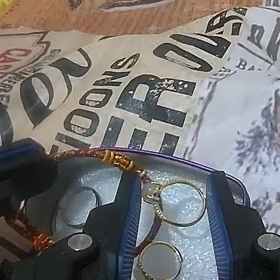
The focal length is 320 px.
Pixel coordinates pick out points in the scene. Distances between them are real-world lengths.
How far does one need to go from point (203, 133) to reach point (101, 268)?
0.355 ft

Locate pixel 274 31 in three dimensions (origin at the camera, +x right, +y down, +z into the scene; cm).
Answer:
(11.4, -9.1, 24.5)

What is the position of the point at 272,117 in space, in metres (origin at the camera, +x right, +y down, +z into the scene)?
(0.071, -0.011, 0.162)

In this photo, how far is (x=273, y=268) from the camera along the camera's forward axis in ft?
0.234

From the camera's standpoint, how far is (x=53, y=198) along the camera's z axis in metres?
0.153

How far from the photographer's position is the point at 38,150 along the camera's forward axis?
0.419 feet

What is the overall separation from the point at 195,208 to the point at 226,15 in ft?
0.632

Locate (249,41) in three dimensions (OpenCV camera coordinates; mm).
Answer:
(84, -75, 228)

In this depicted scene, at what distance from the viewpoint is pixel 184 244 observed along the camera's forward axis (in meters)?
0.131

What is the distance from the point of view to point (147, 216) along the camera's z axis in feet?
0.459

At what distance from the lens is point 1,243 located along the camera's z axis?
0.527ft

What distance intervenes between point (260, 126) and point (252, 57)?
78mm

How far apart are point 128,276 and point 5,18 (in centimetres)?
48.4

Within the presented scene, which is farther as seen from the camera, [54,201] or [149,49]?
[149,49]

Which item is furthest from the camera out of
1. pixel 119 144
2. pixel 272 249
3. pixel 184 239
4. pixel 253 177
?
pixel 119 144

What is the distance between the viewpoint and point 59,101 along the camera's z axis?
0.244 metres

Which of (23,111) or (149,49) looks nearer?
(149,49)

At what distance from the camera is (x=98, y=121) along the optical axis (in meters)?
0.186

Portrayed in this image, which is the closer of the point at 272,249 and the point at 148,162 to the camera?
the point at 272,249

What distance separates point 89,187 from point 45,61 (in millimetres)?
230

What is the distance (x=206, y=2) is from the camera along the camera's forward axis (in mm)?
323

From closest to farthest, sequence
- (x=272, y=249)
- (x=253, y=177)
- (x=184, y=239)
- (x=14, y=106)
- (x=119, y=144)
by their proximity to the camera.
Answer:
(x=272, y=249), (x=184, y=239), (x=253, y=177), (x=119, y=144), (x=14, y=106)

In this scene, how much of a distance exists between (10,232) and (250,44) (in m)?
0.209
